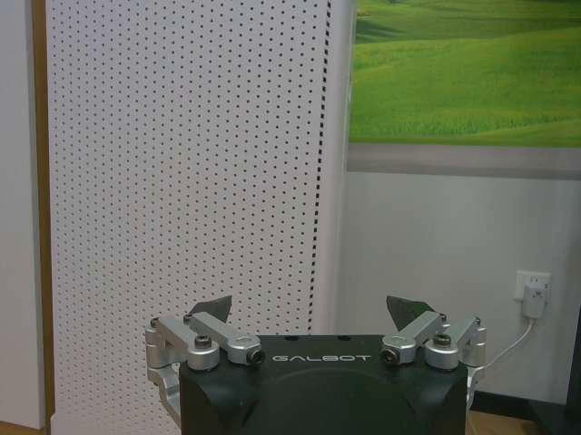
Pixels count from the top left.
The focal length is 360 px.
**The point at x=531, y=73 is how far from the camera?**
about 36.9 inches

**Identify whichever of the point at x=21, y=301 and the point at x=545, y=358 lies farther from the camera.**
the point at x=545, y=358

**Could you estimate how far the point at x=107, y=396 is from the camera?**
about 27.7 inches

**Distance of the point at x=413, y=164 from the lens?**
about 40.4 inches

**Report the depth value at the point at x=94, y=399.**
about 28.1 inches

